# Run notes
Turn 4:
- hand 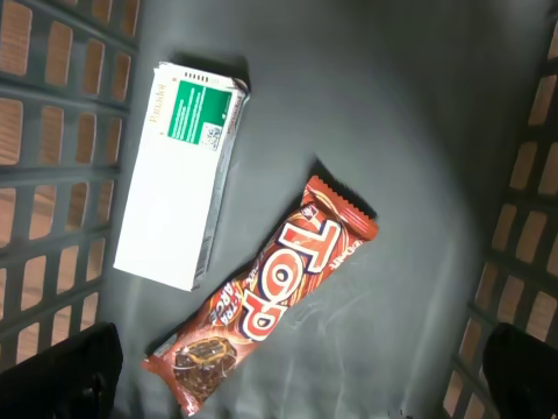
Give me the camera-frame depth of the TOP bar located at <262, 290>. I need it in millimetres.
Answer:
Approx. 231 mm
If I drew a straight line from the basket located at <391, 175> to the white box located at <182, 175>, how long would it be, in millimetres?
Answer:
Approx. 129 mm
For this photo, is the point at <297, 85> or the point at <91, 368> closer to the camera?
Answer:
The point at <91, 368>
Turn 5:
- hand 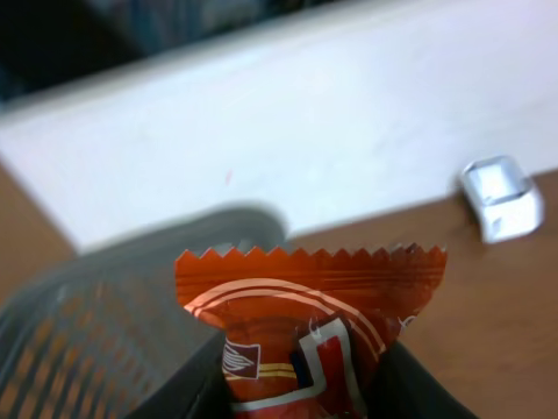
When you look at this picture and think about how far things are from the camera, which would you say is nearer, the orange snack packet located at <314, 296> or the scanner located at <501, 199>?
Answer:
The orange snack packet
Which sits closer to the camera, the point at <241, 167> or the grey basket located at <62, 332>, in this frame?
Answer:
The grey basket located at <62, 332>
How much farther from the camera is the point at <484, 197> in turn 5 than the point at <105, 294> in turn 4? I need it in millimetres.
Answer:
364 mm
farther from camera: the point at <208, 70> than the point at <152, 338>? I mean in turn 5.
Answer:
Yes
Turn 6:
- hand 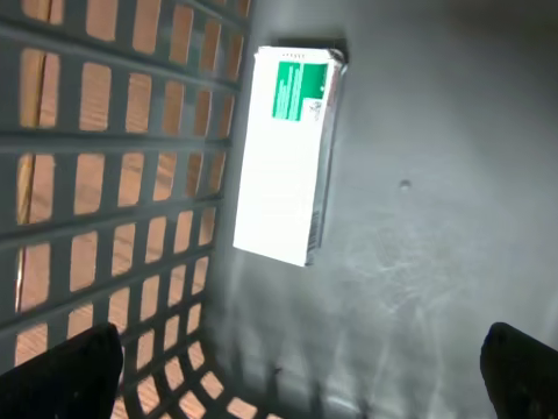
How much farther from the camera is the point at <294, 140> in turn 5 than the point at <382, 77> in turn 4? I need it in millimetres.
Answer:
419 mm
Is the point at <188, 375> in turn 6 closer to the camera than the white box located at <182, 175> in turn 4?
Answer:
No
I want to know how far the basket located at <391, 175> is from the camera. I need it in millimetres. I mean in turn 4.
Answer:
Approx. 238 mm
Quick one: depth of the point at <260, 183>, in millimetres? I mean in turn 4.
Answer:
Approx. 246 mm
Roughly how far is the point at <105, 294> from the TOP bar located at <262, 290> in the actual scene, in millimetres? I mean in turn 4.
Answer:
Approx. 108 mm
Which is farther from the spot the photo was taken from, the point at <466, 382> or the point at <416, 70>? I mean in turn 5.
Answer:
The point at <416, 70>
